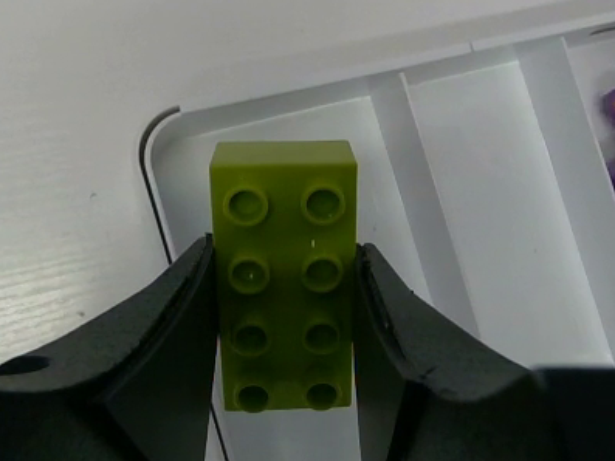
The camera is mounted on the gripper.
Operator: So how far away from us is the yellow-green eight-stud plastic brick at pixel (x=284, y=254) in this picture? Tell me briefly.
Robot: About 0.135 meters.
Operator: Estimate the distance from the camera to the surface at (x=160, y=23). Answer in a sentence.
Robot: It's roughly 0.244 meters from the lens.
Operator: Judging from the image, how far is the yellow-green eight-stud plastic brick at pixel (x=284, y=254) from the surface at (x=160, y=23)? Tell me briefly.
Robot: Approximately 0.152 meters.
Operator: Between the surface at (x=372, y=144) and the surface at (x=199, y=109), how far is it? Tell me briefly.
Robot: roughly 0.087 meters
Operator: Quick one: depth of the surface at (x=440, y=99)? Tell me briefly.
Robot: Close to 0.270 meters.
Operator: Range to the surface at (x=144, y=256)? Answer in a sentence.
Robot: I'd say 0.236 meters.
Operator: depth of the surface at (x=428, y=129)
Tell me briefly.
Robot: Roughly 0.268 meters.
Operator: How much farther off is the surface at (x=372, y=144) than the surface at (x=199, y=109)? Tell me briefly.
Robot: Approximately 0.058 meters.
